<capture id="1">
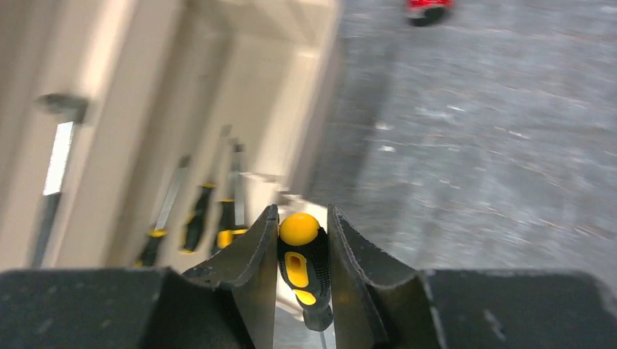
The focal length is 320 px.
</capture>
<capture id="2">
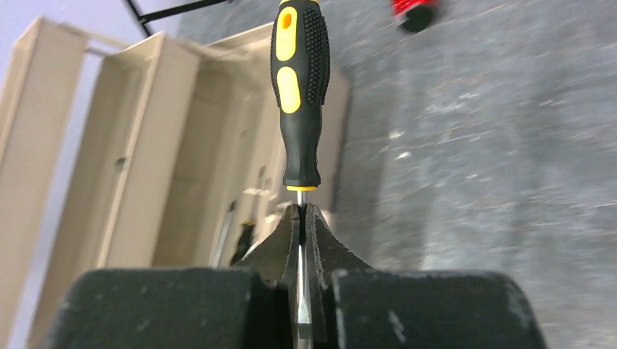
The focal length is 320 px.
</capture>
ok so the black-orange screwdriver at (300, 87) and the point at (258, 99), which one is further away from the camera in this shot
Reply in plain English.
Between the black-orange screwdriver at (300, 87) and the point at (258, 99), the one lying at greater depth is the point at (258, 99).
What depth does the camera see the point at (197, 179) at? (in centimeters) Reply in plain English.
The picture puts the point at (197, 179) at a depth of 42.7 cm.
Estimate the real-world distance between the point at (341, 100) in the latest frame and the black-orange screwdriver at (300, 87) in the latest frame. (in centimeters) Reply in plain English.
Going straight from the point at (341, 100) in the latest frame to the black-orange screwdriver at (300, 87) in the latest frame covers 22.7 cm.
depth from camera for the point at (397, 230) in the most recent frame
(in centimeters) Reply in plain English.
The camera depth at the point at (397, 230) in the most recent frame is 29.6 cm.
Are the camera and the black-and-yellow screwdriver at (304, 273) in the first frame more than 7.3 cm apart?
Yes
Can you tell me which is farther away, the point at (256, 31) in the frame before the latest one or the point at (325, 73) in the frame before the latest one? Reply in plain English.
Measured from the camera, the farther of the point at (256, 31) in the frame before the latest one and the point at (325, 73) in the frame before the latest one is the point at (256, 31) in the frame before the latest one.
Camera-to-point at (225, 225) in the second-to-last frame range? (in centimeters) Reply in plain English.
Measured from the camera, the point at (225, 225) in the second-to-last frame is 35.5 cm away.
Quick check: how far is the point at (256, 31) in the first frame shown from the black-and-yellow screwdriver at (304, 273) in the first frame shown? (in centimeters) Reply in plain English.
The straight-line distance between the point at (256, 31) in the first frame shown and the black-and-yellow screwdriver at (304, 273) in the first frame shown is 31.1 cm.
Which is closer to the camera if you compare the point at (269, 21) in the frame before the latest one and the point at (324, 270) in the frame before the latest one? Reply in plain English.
In the depth comparison of the point at (269, 21) in the frame before the latest one and the point at (324, 270) in the frame before the latest one, the closer one is the point at (324, 270) in the frame before the latest one.
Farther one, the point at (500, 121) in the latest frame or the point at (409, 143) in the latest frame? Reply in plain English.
Checking the point at (500, 121) in the latest frame against the point at (409, 143) in the latest frame, the farther from the camera turns out to be the point at (409, 143) in the latest frame.
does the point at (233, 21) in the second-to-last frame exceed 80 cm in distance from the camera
No
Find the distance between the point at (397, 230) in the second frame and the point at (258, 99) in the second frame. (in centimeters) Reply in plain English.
A string stretched from the point at (397, 230) in the second frame to the point at (258, 99) in the second frame would measure 27.5 cm.
